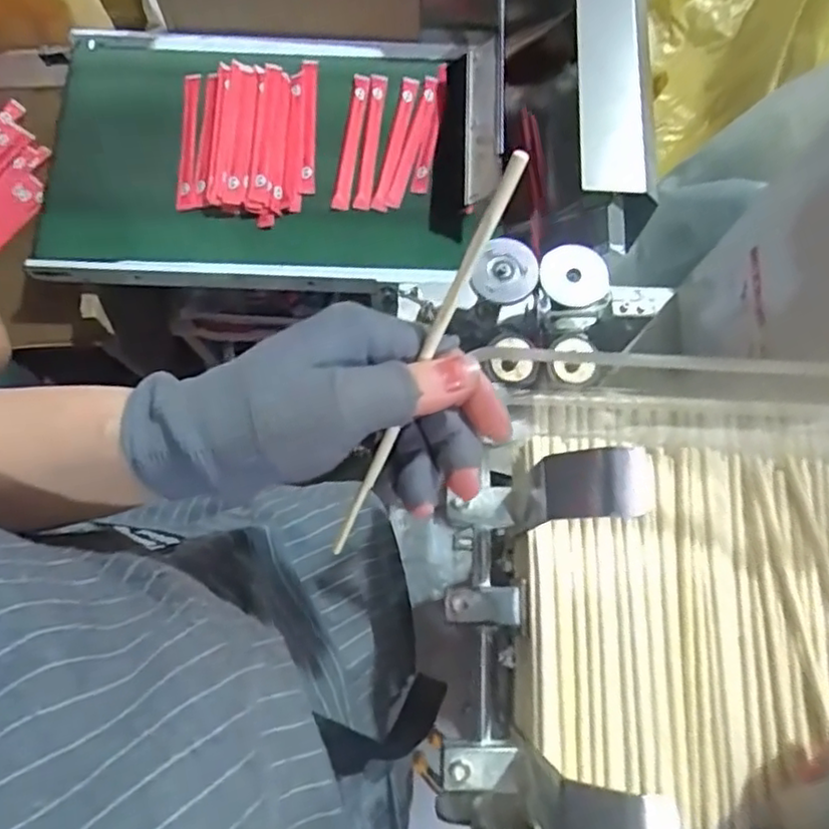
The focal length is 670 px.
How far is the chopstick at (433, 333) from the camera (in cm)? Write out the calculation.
Edges: (524, 150), (334, 549)
Actual size ≈ 18.0 cm
Size in pixels = √((524 - 334)² + (549 - 150)²) = 442 px
Depth = focal length · actual size / size in pixels = 670 · 18.0 / 442 = 27.3 cm
